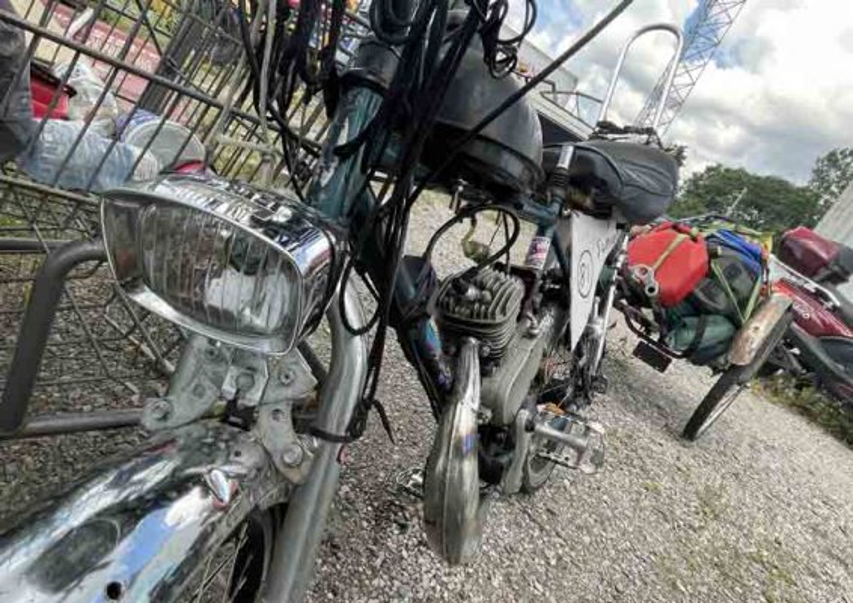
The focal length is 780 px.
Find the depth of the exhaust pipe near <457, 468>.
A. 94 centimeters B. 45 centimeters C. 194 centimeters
A

